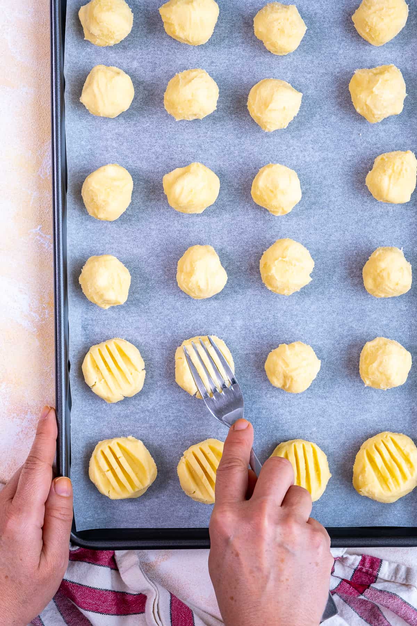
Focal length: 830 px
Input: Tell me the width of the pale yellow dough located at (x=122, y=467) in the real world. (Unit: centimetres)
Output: 4.2 centimeters
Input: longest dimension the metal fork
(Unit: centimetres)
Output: 18.5 centimeters
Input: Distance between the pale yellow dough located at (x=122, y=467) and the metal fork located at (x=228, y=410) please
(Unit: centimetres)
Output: 7.8 centimeters
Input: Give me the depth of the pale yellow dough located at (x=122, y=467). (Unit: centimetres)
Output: 51.5 centimeters
